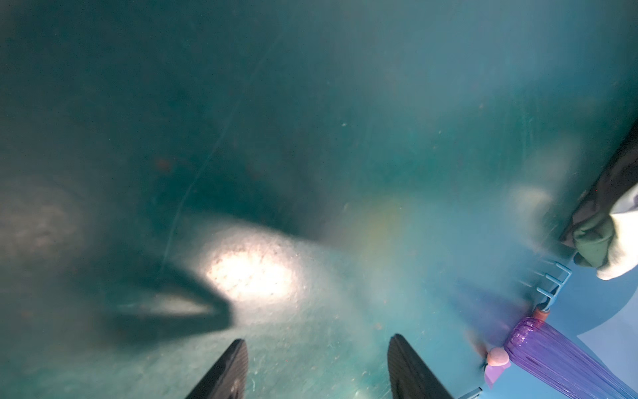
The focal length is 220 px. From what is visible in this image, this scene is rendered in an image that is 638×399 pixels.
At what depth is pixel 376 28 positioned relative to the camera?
80 millimetres

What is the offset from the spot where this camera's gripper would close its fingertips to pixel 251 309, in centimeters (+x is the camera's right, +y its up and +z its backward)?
(-2.9, 0.7, -0.8)

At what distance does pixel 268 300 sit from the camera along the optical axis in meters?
0.106

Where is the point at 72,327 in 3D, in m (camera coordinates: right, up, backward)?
(-0.076, -0.035, -0.069)

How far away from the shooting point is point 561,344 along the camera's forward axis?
444 millimetres

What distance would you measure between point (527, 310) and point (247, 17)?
694 mm

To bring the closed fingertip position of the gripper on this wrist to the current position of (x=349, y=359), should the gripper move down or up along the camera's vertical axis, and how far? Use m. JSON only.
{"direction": "down", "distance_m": 0.057}

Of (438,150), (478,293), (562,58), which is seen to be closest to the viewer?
(438,150)

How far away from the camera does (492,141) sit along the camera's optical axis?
14.8 cm

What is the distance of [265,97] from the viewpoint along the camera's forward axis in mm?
71

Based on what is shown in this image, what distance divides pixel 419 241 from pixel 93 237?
16.1cm

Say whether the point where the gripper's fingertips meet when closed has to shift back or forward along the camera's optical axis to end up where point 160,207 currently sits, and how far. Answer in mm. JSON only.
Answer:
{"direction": "back", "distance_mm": 25}

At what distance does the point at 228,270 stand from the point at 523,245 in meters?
0.352

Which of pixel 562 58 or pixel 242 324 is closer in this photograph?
pixel 242 324

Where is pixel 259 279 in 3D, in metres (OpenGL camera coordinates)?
(-0.025, -0.030, -0.098)

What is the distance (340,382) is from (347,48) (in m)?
0.209

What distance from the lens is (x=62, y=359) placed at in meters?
0.072

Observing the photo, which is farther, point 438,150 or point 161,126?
point 438,150

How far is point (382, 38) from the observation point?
82 millimetres

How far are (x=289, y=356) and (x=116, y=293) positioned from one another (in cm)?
9.5

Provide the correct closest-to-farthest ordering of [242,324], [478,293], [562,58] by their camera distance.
[242,324] → [562,58] → [478,293]

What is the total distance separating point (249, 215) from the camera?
84 millimetres

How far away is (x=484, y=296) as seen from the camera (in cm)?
28.1

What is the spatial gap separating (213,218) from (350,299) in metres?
0.097

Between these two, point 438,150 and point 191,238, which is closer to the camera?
point 191,238

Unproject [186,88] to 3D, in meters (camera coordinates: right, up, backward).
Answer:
(-0.035, 0.030, -0.061)

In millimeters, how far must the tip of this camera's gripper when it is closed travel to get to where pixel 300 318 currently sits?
30
